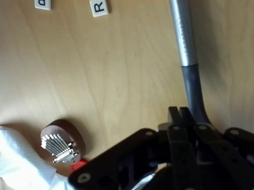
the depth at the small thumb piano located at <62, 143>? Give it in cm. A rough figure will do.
28 cm.
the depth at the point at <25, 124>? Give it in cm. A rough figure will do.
31 cm.
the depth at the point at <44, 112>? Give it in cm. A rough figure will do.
29 cm.
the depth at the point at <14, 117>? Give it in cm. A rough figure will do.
31 cm.
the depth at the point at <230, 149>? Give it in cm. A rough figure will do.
9 cm.
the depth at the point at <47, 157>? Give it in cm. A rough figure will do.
32 cm.
